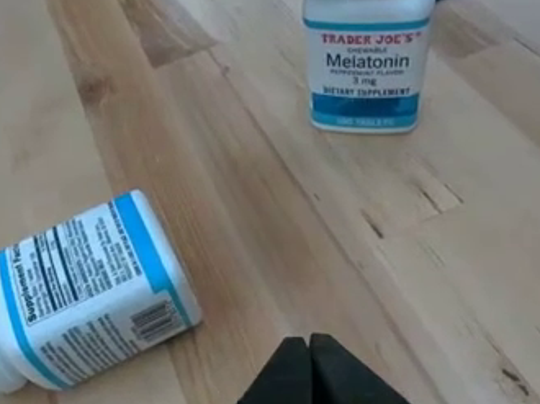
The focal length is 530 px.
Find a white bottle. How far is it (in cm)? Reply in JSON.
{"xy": [82, 300], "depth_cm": 16.9}
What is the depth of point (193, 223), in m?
0.229
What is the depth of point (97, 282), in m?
0.171
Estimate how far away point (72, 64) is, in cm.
31.3
